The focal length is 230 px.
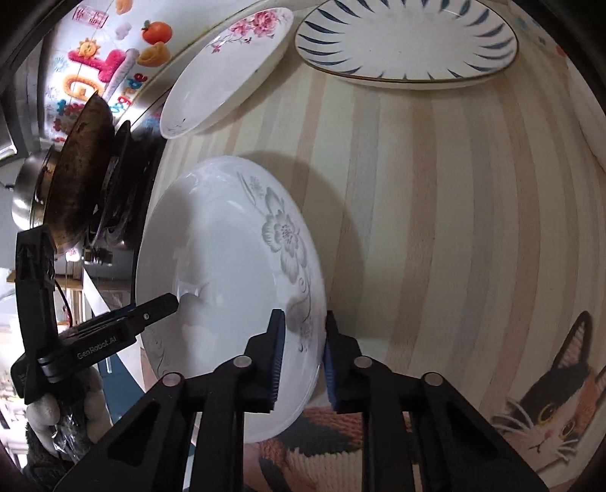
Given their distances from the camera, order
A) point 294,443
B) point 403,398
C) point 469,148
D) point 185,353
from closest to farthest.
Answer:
point 403,398, point 469,148, point 294,443, point 185,353

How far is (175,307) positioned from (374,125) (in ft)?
0.726

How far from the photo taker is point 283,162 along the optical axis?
161 millimetres

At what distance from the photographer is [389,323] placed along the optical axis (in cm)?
11.5

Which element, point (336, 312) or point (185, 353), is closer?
point (336, 312)

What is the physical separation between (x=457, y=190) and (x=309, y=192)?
0.296 feet

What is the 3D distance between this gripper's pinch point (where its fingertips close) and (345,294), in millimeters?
28

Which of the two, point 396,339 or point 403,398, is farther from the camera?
point 396,339

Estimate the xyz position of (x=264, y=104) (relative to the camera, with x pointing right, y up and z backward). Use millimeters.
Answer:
(-34, 136, -180)

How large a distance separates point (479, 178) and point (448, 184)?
20 millimetres

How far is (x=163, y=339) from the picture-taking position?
19.2 cm

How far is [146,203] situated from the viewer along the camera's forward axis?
0.919 feet

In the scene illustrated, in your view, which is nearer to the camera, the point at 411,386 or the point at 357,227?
the point at 411,386

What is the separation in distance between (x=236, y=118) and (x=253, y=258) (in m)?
0.144

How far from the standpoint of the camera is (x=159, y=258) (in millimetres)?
203

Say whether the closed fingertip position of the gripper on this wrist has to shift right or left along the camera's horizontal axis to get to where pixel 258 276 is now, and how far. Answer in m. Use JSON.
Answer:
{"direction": "left", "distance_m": 0.031}

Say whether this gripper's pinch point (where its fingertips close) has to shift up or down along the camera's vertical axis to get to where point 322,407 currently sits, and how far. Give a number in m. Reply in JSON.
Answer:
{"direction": "down", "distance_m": 0.064}

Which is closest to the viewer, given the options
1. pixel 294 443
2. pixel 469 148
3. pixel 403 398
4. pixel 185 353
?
pixel 403 398

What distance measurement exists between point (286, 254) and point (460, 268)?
98mm

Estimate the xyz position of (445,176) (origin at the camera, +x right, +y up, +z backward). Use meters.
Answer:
(0.078, 0.043, -0.105)

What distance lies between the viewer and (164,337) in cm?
19.3

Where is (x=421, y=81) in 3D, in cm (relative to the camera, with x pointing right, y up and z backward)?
(7.4, 10.8, -10.1)

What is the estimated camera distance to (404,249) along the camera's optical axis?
0.376ft

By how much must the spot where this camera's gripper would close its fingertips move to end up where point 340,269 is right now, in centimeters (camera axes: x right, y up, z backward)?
(2.1, 2.8, -0.4)

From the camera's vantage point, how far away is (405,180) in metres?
0.116

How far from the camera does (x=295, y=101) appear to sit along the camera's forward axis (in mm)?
162

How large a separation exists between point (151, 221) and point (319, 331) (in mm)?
188
